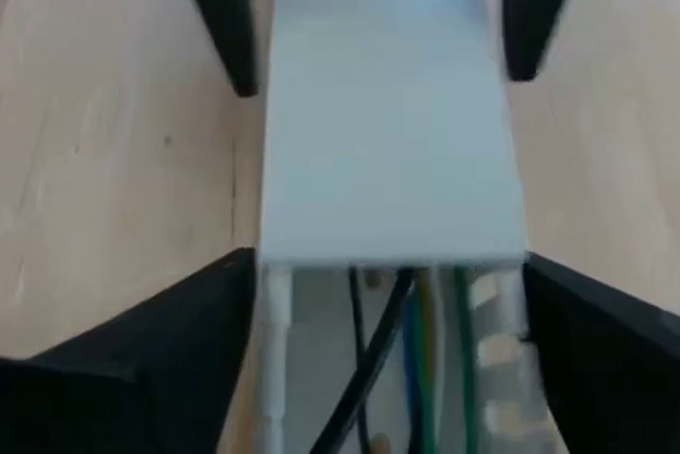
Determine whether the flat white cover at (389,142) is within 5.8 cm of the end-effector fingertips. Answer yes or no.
Yes

